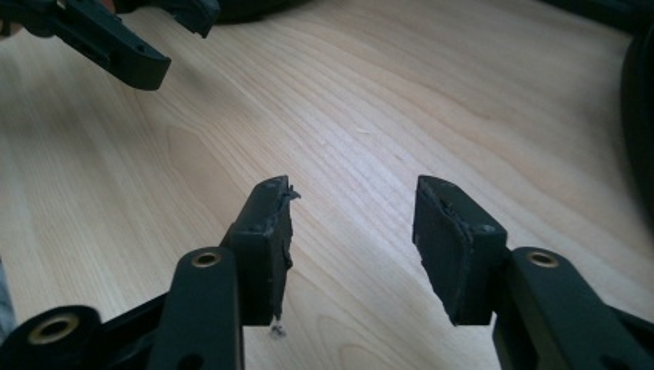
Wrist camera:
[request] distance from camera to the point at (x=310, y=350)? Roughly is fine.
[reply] 6 in.
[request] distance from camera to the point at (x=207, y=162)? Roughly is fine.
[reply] 8 in.
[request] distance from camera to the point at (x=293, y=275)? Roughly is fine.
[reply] 6 in.
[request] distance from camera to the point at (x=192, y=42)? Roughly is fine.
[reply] 10 in.
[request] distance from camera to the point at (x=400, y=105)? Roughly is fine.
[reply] 7 in.
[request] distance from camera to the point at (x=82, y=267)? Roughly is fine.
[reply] 7 in.
